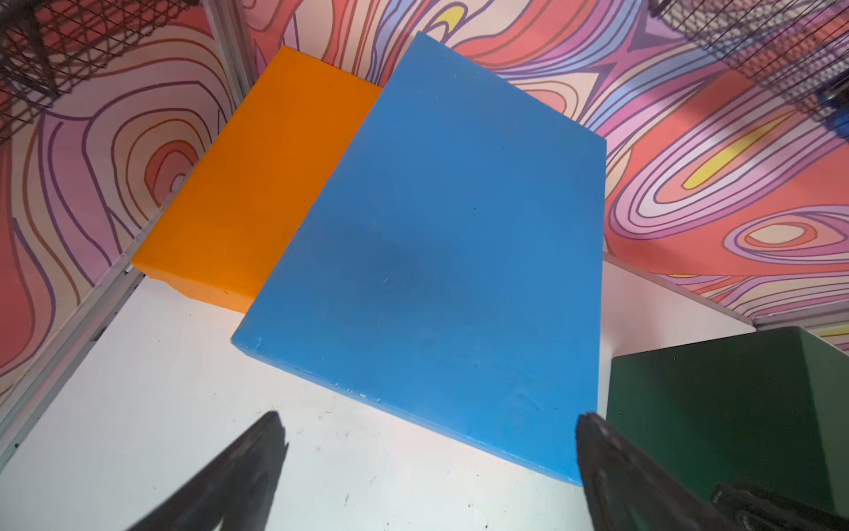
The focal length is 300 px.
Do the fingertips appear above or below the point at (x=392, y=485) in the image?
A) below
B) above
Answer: B
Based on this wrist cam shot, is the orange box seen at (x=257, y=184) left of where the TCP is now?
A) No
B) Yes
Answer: B
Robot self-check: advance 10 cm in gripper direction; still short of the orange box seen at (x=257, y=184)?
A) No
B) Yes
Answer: B
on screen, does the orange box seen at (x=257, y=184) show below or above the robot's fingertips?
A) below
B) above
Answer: B
